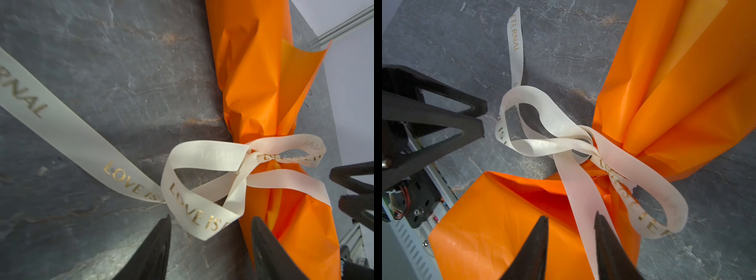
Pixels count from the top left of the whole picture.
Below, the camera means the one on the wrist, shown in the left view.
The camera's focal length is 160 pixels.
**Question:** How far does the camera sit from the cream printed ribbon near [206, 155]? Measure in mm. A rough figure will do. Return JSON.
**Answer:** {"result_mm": 144}

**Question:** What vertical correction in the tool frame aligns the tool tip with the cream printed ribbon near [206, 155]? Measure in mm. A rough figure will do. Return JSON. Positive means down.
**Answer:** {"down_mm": -10}

